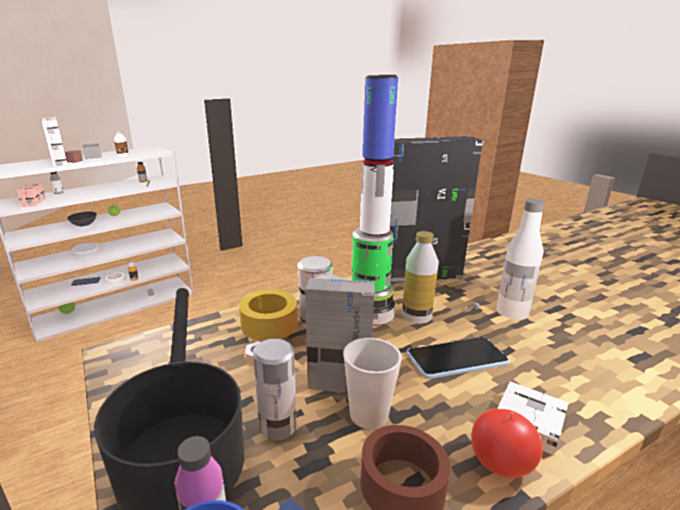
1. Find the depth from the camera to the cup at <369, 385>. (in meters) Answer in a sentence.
As far as I can tell, the cup at <369, 385> is 0.562 metres from the camera.
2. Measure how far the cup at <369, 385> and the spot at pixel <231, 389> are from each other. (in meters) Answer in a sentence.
The estimated distance from the spot at pixel <231, 389> to the cup at <369, 385> is 0.181 metres.
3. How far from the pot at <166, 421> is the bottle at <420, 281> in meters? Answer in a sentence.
Taking depth into account, the bottle at <420, 281> and the pot at <166, 421> are 0.494 metres apart.
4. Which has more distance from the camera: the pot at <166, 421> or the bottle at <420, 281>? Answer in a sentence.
Between the bottle at <420, 281> and the pot at <166, 421>, the object deeper in the scene is the bottle.
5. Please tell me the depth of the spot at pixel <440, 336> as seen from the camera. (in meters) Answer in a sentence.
Along the camera's viewing axis, the spot at pixel <440, 336> is 0.817 metres out.
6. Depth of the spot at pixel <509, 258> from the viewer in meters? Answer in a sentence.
The estimated depth of the spot at pixel <509, 258> from the camera is 0.849 metres.
